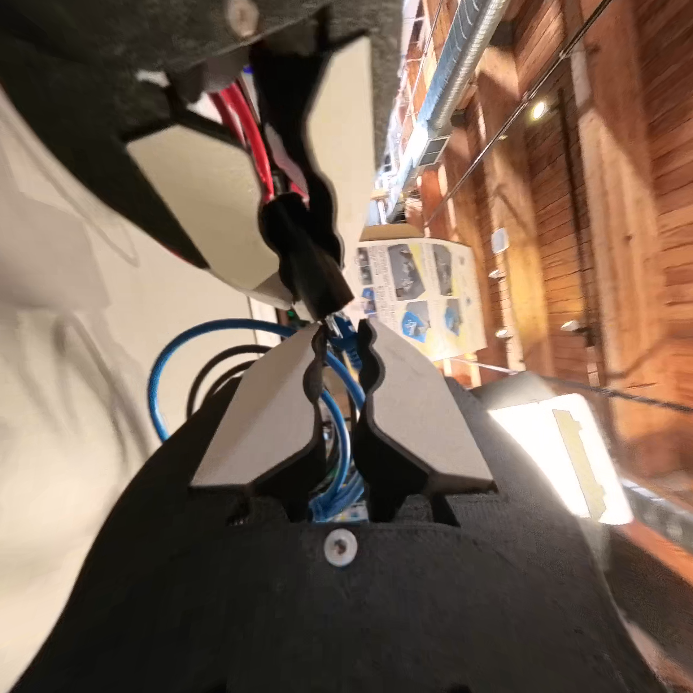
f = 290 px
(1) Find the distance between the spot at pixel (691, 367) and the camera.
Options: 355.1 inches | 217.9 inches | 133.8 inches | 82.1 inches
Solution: 82.1 inches
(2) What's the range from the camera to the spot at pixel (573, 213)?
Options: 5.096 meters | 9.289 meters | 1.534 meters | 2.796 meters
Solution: 2.796 meters
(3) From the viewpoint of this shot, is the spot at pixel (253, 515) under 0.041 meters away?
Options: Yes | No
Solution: No
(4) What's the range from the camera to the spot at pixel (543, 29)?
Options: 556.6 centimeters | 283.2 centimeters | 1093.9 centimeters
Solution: 283.2 centimeters
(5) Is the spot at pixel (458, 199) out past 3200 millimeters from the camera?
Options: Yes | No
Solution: Yes
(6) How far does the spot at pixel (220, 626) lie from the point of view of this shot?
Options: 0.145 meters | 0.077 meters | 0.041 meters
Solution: 0.041 meters
